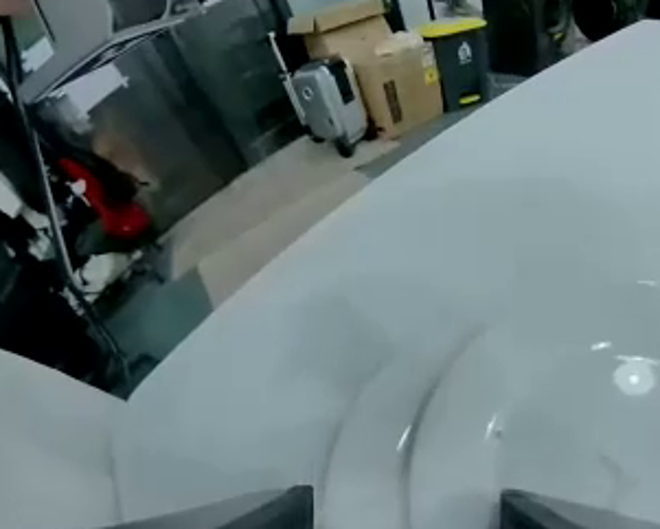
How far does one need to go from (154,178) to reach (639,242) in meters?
2.500

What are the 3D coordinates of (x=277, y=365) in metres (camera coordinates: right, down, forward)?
(-0.029, 0.052, 0.171)

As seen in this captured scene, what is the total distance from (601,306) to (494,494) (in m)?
0.097

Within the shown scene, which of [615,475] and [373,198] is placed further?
[373,198]

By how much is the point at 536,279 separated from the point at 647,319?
0.057m

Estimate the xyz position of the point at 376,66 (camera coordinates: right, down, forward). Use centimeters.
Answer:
(20.8, -106.3, 168.2)

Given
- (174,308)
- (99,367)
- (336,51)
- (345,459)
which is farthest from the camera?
(336,51)

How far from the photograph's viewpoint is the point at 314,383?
15.4cm

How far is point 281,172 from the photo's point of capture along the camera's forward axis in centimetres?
210.9

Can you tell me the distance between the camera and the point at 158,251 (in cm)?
202.3

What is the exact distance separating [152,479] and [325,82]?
1848mm

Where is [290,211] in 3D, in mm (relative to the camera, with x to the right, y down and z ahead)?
(-205, -271, 1742)

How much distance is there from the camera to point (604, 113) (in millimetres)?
231

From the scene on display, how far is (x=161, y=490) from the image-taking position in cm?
14.8

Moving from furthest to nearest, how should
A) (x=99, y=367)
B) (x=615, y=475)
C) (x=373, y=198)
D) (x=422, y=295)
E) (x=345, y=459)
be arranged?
1. (x=99, y=367)
2. (x=373, y=198)
3. (x=422, y=295)
4. (x=345, y=459)
5. (x=615, y=475)

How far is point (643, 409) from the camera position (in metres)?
0.082

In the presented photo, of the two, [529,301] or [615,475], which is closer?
[615,475]

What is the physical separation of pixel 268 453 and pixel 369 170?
1734mm

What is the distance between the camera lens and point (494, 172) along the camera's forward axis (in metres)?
0.216

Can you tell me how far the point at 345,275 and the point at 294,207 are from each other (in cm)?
159.9

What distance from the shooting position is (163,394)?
0.627ft

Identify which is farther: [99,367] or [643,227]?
[99,367]

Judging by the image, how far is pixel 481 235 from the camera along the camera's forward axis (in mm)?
178
